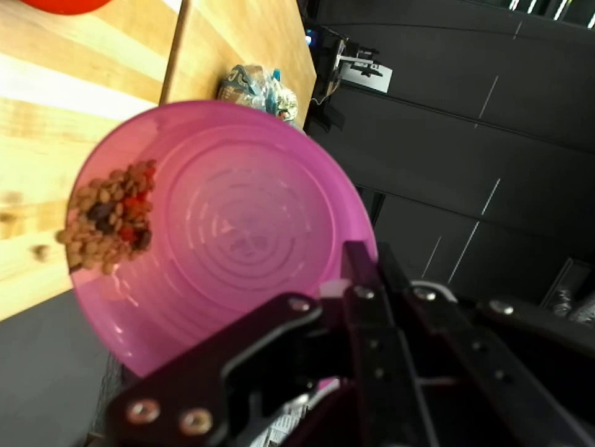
> Say which is nearer to the lens: the surface at <141, 401> or the surface at <590, 94>. Use a full sentence.
Looking at the surface at <141, 401> and the surface at <590, 94>, the camera sits closer to the surface at <141, 401>.
> Which is closer to the camera if you compare the surface at <586, 58> and the surface at <185, 229>? Use a full sentence.
Between the surface at <185, 229> and the surface at <586, 58>, the nearer to the camera turns out to be the surface at <185, 229>.
> Depth to the purple bowl at <243, 205>, please. Report lengths in m. Round it. Use a full sentence.
The distance between the lens and the purple bowl at <243, 205> is 0.2 m.
> Out of the surface at <135, 410> and the surface at <548, 150>, which is closer in? Use a full sentence.
Between the surface at <135, 410> and the surface at <548, 150>, the lens is nearest to the surface at <135, 410>.
> How far away from the viewer does the surface at <458, 174> sit (m)? Round it. Use a full sentence.
The surface at <458, 174> lies at roughly 5.3 m from the camera.
> How far does the purple bowl at <243, 205> sit from the surface at <458, 174> (m)? Round it. Use a full sentence.
The segment joining the surface at <458, 174> and the purple bowl at <243, 205> has a length of 5.5 m.
